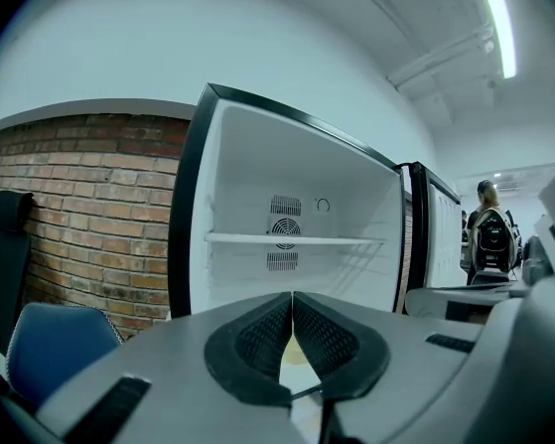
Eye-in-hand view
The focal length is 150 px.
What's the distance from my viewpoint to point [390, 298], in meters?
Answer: 0.274
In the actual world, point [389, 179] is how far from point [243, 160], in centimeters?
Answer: 32.9
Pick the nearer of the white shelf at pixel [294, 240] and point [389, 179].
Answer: white shelf at pixel [294, 240]
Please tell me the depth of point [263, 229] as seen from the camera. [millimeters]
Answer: 385
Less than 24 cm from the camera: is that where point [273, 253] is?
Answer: Nope.
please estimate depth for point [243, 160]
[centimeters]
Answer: 27.9
